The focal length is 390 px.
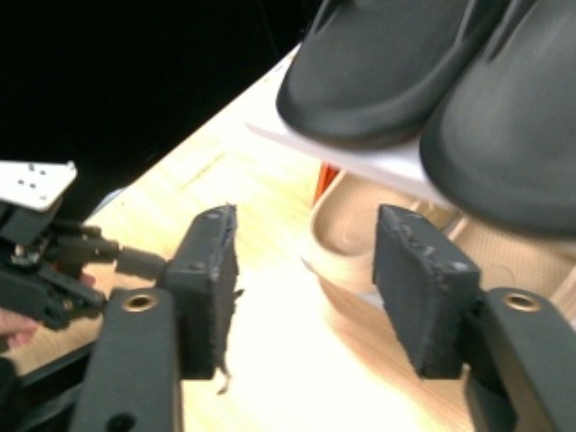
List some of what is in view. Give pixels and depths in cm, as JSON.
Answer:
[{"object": "beige slipper", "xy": [344, 231], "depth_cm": 32.2}]

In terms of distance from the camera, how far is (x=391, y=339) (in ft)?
0.994

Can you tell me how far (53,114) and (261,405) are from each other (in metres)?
1.129

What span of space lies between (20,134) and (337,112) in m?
1.188

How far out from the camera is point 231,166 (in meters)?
0.476

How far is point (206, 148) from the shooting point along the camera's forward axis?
510 millimetres

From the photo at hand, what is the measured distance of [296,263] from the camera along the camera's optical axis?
0.367 meters

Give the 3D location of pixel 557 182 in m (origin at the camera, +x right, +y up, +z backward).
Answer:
(0.105, 0.013, -0.155)

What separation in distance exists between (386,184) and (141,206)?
0.364 meters

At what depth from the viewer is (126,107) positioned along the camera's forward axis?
122.0 cm

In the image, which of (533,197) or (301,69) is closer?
(533,197)

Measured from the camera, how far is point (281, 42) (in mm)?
1485

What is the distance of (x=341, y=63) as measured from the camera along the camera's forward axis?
220 mm

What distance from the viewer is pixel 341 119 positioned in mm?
192

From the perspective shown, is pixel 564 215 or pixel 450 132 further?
pixel 450 132

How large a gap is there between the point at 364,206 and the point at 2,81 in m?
1.098

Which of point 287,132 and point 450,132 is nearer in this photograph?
point 450,132

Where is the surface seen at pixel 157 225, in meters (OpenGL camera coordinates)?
(-0.151, -0.011, -0.446)
